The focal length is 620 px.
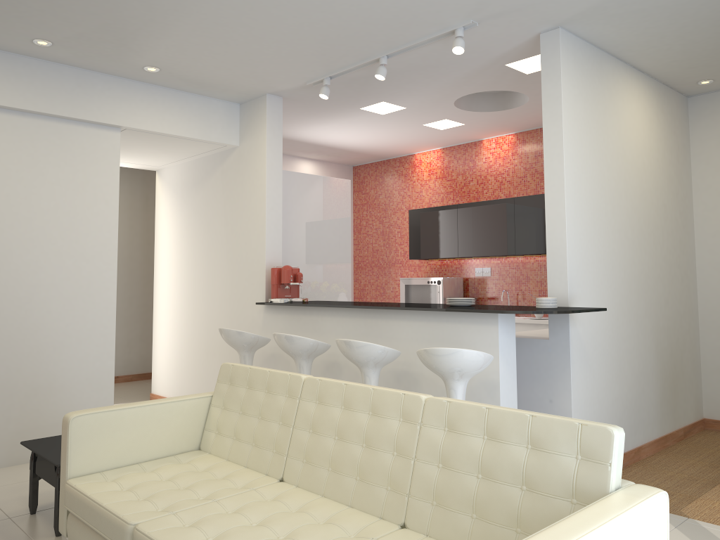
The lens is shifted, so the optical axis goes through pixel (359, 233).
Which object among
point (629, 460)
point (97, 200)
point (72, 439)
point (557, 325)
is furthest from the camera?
point (97, 200)

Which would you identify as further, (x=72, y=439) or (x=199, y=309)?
(x=199, y=309)

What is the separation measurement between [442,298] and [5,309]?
15.4 ft

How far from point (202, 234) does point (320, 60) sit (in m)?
2.56

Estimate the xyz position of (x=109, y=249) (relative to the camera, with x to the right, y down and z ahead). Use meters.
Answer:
(-2.17, 0.14, 5.38)

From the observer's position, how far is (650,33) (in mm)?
4560

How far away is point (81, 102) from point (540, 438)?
182 inches

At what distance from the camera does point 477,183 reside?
7914mm

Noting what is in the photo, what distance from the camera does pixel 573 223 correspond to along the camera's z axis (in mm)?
4375

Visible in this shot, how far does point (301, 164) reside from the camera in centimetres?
895

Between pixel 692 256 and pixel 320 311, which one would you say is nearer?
pixel 320 311

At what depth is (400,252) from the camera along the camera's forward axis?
8813 mm

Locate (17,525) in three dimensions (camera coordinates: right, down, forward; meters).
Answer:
(-1.97, 1.69, 3.59)

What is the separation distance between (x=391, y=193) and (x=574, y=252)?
15.8ft

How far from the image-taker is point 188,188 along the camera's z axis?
22.9ft

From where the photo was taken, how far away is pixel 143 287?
9117mm

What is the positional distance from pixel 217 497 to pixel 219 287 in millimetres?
3774

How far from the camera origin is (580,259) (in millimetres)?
4412

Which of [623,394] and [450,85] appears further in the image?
[450,85]

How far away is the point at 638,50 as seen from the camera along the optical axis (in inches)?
193

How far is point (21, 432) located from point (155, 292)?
2744 mm

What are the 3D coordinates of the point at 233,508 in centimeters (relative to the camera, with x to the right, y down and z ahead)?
(-54, 117, 265)

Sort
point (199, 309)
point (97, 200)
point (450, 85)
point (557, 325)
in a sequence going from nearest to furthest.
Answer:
point (557, 325), point (97, 200), point (450, 85), point (199, 309)
